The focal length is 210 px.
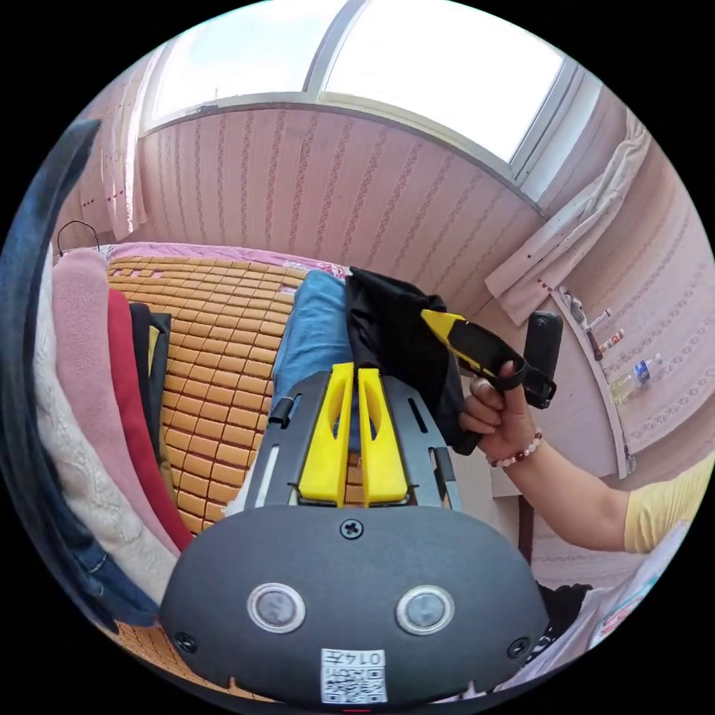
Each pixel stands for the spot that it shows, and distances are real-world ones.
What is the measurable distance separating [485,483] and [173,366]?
1.359 meters

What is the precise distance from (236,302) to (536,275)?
1320 mm

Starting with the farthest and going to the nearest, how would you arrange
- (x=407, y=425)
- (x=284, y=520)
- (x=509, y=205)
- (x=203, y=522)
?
1. (x=509, y=205)
2. (x=203, y=522)
3. (x=407, y=425)
4. (x=284, y=520)

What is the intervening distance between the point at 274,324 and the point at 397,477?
1.154ft

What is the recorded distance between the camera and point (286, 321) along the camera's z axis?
1.197 feet

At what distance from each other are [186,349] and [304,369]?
0.727ft

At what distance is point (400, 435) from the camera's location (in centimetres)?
7.9

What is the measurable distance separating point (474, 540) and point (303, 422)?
0.236 ft

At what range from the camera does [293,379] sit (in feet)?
0.852

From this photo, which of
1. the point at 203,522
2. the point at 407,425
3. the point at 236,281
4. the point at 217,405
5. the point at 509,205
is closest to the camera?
the point at 407,425

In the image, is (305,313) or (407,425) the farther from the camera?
(305,313)

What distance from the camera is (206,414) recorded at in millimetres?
244

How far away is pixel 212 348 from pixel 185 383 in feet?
0.243

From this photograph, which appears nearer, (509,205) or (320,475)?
(320,475)

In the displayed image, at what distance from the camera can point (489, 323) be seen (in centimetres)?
119.8

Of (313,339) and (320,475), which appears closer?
(320,475)

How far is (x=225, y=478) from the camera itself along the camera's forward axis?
0.210m

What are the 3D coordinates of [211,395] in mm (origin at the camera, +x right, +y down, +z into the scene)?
(-217, 46, 260)

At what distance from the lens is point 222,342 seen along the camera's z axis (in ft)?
1.010

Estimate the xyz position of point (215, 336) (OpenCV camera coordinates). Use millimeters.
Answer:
(-250, -48, 309)

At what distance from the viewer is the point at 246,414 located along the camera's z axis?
0.865 ft

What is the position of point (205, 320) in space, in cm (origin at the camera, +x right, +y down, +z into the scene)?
(-28.2, -8.0, 31.8)

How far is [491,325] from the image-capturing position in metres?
1.176
